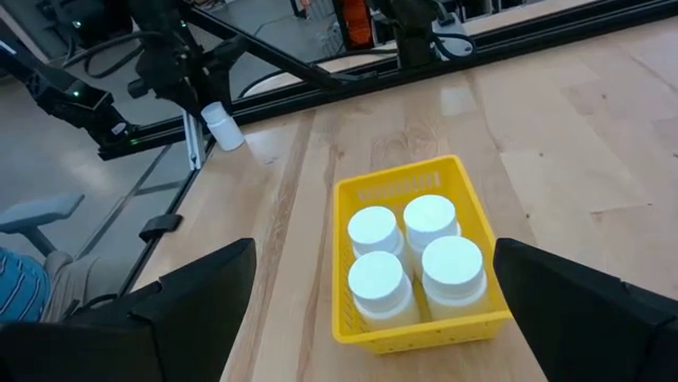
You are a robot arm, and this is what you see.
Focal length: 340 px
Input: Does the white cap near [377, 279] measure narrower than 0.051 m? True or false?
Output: True
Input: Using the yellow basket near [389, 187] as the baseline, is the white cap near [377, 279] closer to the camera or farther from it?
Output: closer
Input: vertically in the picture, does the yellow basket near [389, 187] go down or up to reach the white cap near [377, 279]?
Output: down
